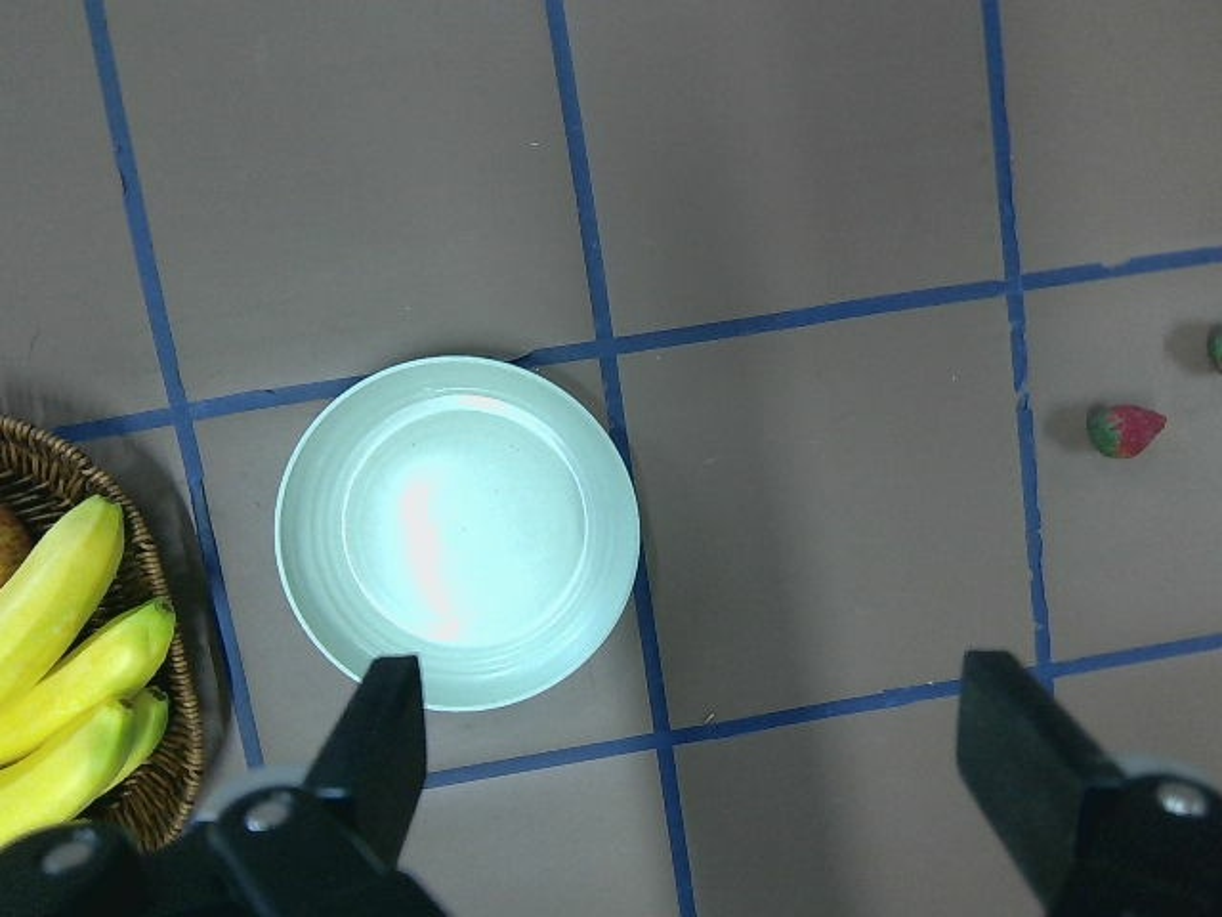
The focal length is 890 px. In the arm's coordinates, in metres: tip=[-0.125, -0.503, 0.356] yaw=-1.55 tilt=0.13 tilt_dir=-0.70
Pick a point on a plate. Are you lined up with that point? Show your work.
Plate: at (461, 524)
Where the gripper would land: (609, 460)
Gap right in the picture ≈ -0.083 m
Gap up in the picture ≈ -0.036 m
Picture right, in the arm's axes = (cos(yaw), sin(yaw)) = (cos(-1.55), sin(-1.55)) = (0.021, -1.000)
Picture up, in the arm's axes = (-sin(yaw), cos(yaw)) = (1.000, 0.021)
Move = gap right * picture right + gap up * picture up = -0.083 * (0.021, -1.000) + (-0.036) * (1.000, 0.021) = (-0.038, 0.082) m
Goal = tip + move = (-0.125, -0.503) + (-0.038, 0.082) = (-0.163, -0.421) m
Distance to move = sqrt((-0.038)^2 + 0.082^2) = 0.090 m
Lined up (within 0.02 m)? 0.090 >= 0.02, so no
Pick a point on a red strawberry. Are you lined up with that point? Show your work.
Red strawberry: at (1121, 430)
Where the gripper would land: (609, 460)
Gap right in the picture ≈ 0.289 m
Gap up in the picture ≈ 0.011 m
Picture right, in the arm's axes = (cos(yaw), sin(yaw)) = (cos(-1.55), sin(-1.55)) = (0.021, -1.000)
Picture up, in the arm's axes = (-sin(yaw), cos(yaw)) = (1.000, 0.021)
Move = gap right * picture right + gap up * picture up = 0.289 * (0.021, -1.000) + 0.011 * (1.000, 0.021) = (0.017, -0.289) m
Goal = tip + move = (-0.125, -0.503) + (0.017, -0.289) = (-0.108, -0.792) m
Distance to move = sqrt(0.017^2 + (-0.289)^2) = 0.289 m
Lined up (within 0.02 m)? 0.289 >= 0.02, so no
